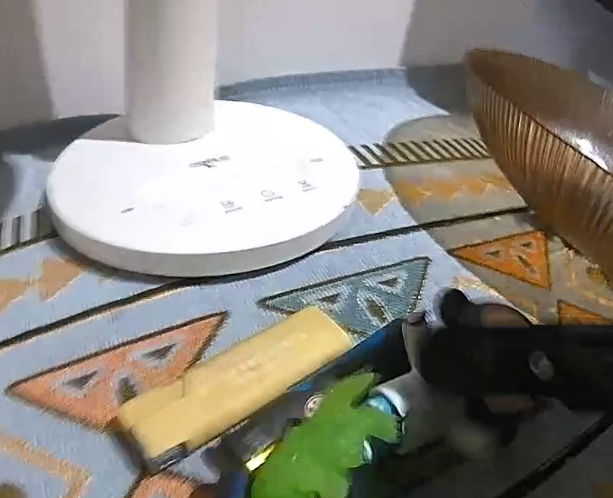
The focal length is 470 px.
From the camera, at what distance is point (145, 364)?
0.150 m

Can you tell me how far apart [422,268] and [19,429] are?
178mm

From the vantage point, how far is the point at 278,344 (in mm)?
149

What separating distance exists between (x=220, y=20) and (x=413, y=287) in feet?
0.724

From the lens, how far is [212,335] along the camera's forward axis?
6.47 inches

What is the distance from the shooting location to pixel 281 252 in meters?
0.189

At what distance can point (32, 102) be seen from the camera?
25.6 centimetres

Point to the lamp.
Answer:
[202, 186]

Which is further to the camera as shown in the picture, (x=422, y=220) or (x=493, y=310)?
(x=422, y=220)

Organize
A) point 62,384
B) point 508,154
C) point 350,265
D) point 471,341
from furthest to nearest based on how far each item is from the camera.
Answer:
point 508,154, point 350,265, point 62,384, point 471,341

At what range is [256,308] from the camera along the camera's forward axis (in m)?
0.177

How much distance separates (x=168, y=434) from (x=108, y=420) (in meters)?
0.027

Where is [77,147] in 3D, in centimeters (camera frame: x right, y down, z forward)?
(-12.3, -6.1, 23.1)

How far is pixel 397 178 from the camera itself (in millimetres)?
275

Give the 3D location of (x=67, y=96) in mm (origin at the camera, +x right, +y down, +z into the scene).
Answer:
(-152, -108, 268)

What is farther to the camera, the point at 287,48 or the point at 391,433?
the point at 287,48

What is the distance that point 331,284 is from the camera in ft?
0.637

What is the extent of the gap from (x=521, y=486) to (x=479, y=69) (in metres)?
0.261
